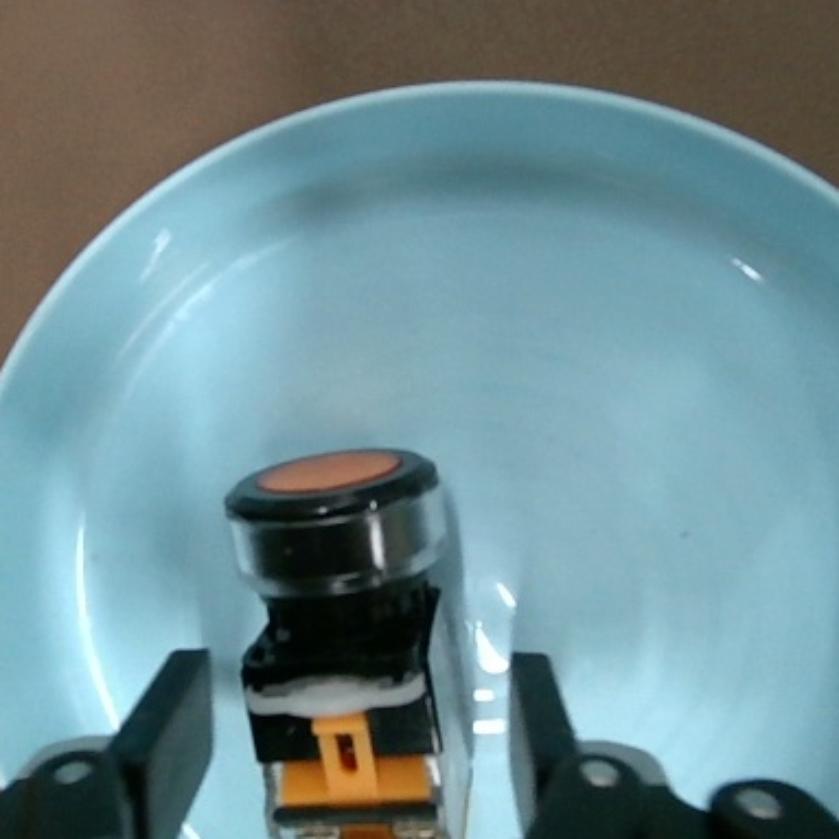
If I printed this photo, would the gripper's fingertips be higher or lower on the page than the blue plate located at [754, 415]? lower
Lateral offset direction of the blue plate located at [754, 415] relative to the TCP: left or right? right
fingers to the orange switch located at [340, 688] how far about 4.4 cm
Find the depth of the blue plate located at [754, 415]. about 14.1 cm
